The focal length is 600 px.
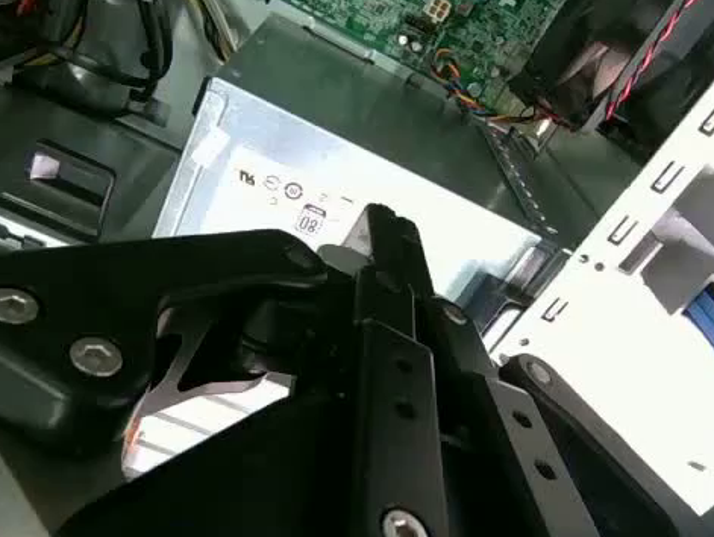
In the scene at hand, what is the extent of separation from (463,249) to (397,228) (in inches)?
3.25

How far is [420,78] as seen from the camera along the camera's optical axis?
34.3 centimetres

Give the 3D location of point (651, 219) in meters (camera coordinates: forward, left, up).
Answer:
(0.205, -0.099, 0.017)

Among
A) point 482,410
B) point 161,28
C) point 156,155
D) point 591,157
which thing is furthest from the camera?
point 156,155

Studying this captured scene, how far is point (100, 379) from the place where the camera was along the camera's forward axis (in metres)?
0.07

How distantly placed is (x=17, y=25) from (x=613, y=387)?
0.46 m

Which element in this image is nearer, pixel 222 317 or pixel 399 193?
pixel 222 317

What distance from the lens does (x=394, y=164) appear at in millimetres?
213

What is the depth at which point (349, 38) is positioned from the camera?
0.33 m

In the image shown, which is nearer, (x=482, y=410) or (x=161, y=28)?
(x=482, y=410)

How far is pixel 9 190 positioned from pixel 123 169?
10.3cm

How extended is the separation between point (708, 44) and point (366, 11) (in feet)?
0.59

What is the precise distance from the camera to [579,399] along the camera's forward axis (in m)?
0.11

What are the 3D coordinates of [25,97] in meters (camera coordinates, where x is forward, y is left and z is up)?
(0.329, 0.186, 0.095)

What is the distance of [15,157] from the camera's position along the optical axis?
27.3cm

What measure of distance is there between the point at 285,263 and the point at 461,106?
0.23 m

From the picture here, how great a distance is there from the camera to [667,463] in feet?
1.70

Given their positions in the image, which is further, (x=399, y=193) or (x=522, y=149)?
(x=522, y=149)

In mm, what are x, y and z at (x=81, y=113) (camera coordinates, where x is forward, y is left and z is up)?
(348, 162, 91)

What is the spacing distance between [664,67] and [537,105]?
0.06m

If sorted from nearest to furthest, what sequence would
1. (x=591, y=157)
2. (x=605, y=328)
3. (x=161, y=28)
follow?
(x=591, y=157) → (x=161, y=28) → (x=605, y=328)

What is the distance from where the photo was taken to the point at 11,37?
291mm

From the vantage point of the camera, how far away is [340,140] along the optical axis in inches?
8.18
